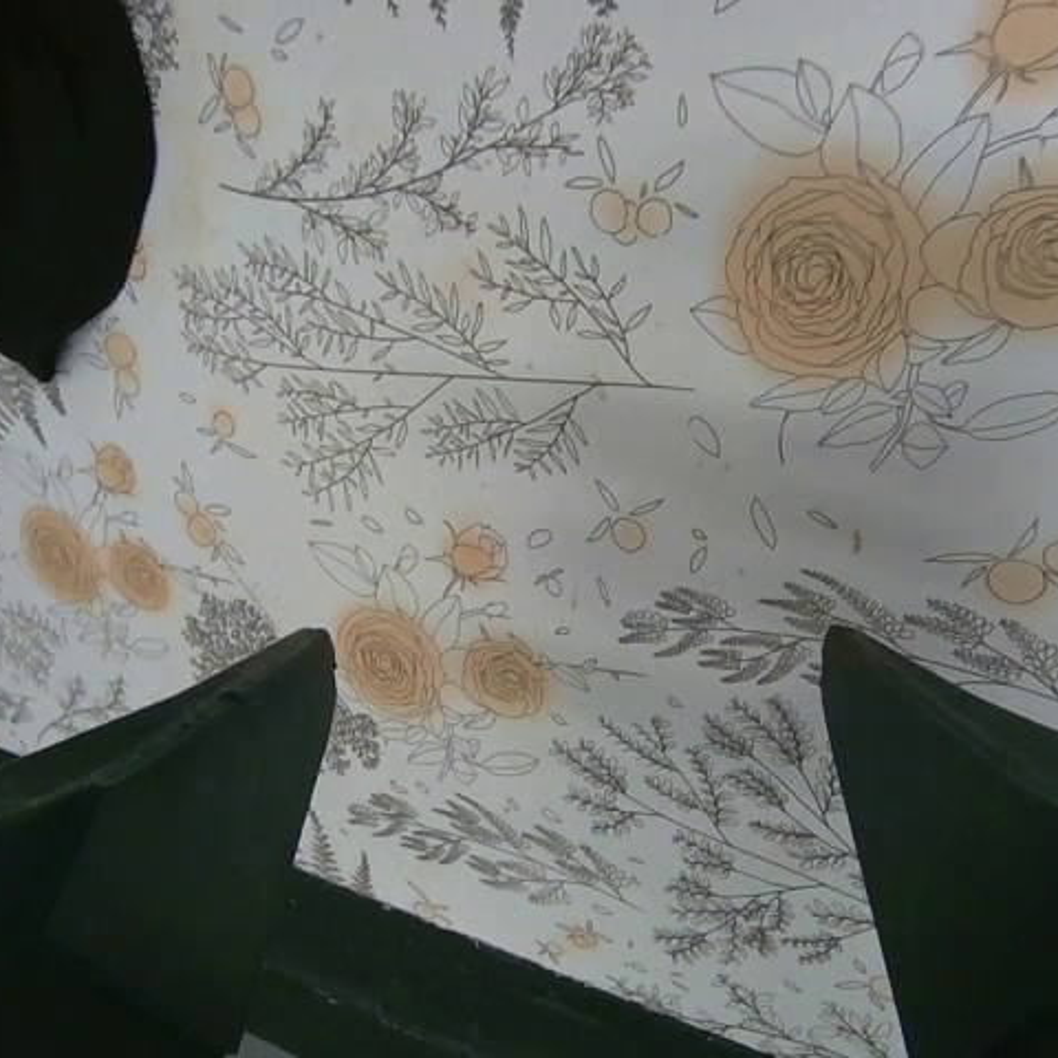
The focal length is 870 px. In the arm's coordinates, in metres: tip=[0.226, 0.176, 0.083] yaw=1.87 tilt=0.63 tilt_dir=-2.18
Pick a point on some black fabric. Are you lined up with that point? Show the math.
Black fabric: at (14, 100)
Where the gripper would land if lowered straight down: (701, 517)
Offset right in the picture ≈ -0.198 m
Offset up in the picture ≈ 0.097 m
Picture right, in the arm's axes = (cos(yaw), sin(yaw)) = (cos(1.87), sin(1.87)) = (-0.295, 0.956)
Picture up, in the arm's axes = (-sin(yaw), cos(yaw)) = (-0.956, -0.295)
Move = offset right × picture right + offset up × picture up = -0.198 × (-0.295, 0.956) + 0.097 × (-0.956, -0.295) = (-0.034, -0.218) m
New position = tip + move = (0.226, 0.176) + (-0.034, -0.218) = (0.192, -0.042) m
Distance to move = √((-0.034)² + (-0.218)²) = 0.221 m
Lined up (within 0.02 m)? 0.221 ≥ 0.02, so no
